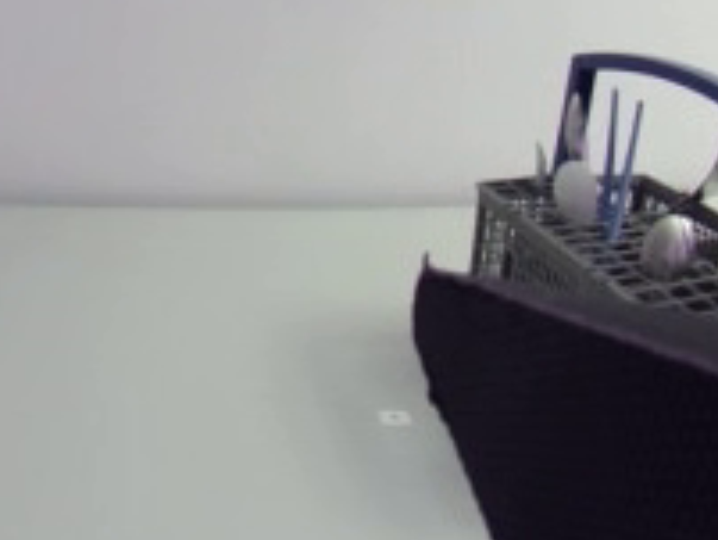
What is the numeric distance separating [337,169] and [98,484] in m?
0.498

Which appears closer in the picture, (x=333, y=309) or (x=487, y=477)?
(x=487, y=477)

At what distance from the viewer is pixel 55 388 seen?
481mm

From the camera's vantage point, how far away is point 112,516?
1.257ft

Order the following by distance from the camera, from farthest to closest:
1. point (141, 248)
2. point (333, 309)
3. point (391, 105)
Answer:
point (391, 105)
point (141, 248)
point (333, 309)

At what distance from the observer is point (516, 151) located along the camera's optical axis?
881 mm

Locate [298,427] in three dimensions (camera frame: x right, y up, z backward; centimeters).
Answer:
(-3.3, -9.4, -48.0)

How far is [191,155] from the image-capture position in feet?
2.603

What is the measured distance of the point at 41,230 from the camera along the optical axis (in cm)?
70.7

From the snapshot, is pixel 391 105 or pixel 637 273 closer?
pixel 637 273

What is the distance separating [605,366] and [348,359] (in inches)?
19.17

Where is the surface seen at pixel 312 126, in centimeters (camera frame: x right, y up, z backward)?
(-4.6, 14.4, -81.2)

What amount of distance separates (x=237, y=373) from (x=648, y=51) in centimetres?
62.3

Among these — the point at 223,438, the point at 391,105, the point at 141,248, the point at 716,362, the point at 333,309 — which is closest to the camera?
the point at 716,362

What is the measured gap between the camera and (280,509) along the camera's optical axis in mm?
408

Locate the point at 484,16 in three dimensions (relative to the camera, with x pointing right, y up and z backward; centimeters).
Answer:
(13.7, 25.5, -81.1)

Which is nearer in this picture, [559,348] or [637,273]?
[559,348]

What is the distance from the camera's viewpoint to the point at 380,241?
76.5 centimetres

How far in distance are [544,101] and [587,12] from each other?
109mm

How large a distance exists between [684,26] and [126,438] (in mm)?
767

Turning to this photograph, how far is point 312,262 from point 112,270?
6.76 inches

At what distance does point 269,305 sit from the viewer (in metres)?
0.624

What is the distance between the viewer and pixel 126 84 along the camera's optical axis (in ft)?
2.456
